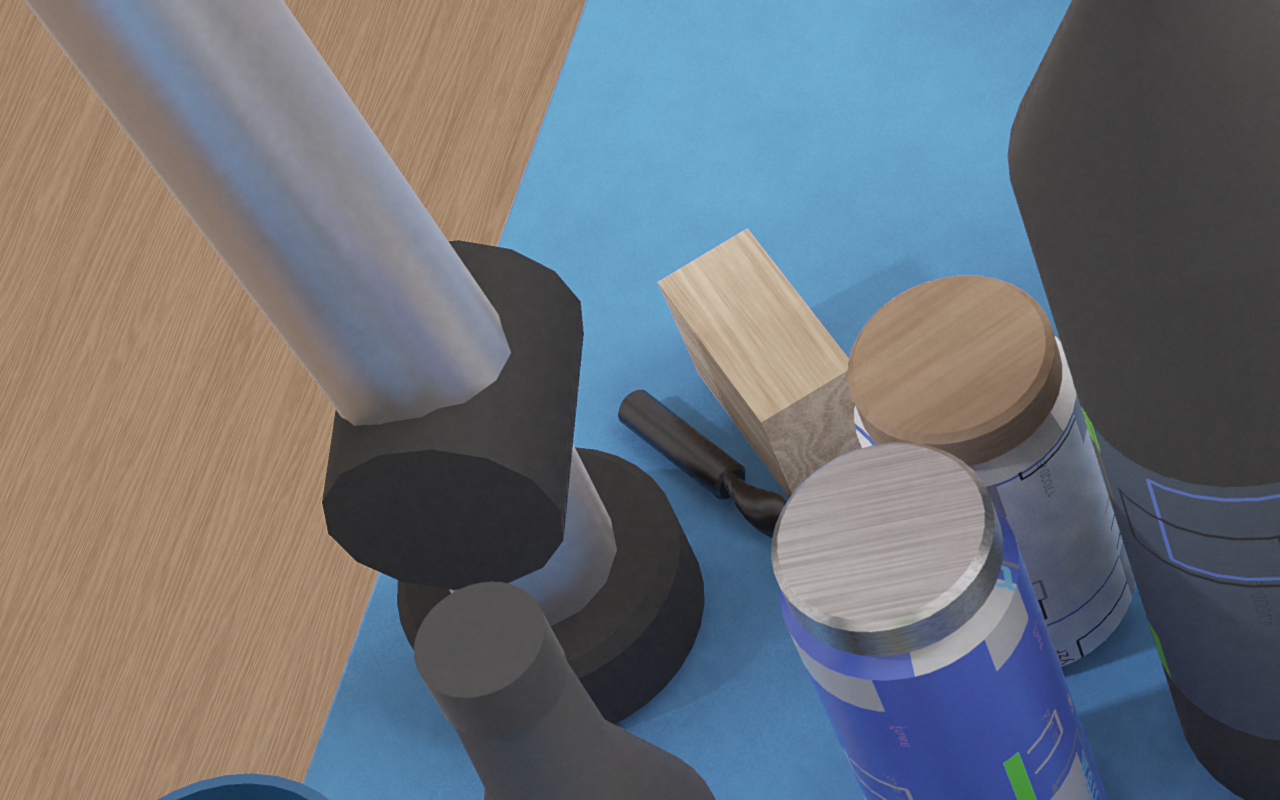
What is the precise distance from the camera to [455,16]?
8.282 feet

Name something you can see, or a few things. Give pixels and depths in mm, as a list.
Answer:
- block (765, 358): 1066 mm

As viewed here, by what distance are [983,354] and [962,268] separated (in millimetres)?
174

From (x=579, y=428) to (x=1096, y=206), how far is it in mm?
352

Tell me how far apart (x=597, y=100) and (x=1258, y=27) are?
0.455 m

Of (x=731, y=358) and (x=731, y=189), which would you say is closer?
(x=731, y=358)

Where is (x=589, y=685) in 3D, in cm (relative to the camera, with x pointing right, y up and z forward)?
(-1.4, -8.1, 103.9)

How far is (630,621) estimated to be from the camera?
1.037 meters

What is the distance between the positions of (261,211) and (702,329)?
211 mm

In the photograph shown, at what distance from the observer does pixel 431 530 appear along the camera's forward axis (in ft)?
3.243

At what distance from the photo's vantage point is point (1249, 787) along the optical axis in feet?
3.210

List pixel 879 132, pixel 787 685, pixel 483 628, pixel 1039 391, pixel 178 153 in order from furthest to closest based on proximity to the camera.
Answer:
1. pixel 879 132
2. pixel 787 685
3. pixel 1039 391
4. pixel 178 153
5. pixel 483 628

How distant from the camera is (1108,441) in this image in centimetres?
87.6

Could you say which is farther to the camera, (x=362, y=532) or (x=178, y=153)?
(x=362, y=532)

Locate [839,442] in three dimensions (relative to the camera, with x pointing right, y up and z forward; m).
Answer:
(0.058, -0.012, 1.074)

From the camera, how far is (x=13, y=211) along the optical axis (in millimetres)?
2532

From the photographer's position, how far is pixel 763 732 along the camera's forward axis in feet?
3.425

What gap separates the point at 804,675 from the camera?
1052 mm
